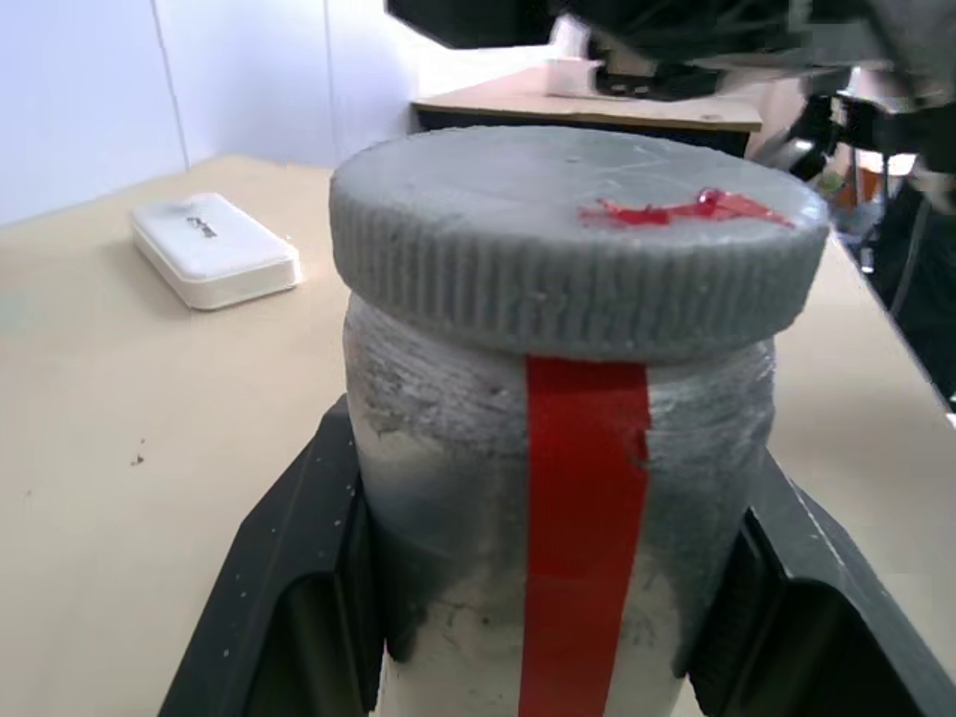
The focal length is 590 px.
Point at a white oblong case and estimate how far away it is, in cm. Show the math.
Pixel: (212, 251)
Edge pixels: (151, 262), (278, 237)
Span in pixels = √((278 - 151)² + (262 - 237)²) = 129 px
Physical span ≈ 9.6 cm
Distance from the camera = focal length · physical span / span in pixels = 590 · 9.6 / 129 = 43.9 cm
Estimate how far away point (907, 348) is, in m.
0.394
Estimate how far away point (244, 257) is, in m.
0.432
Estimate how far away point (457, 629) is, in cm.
6.2
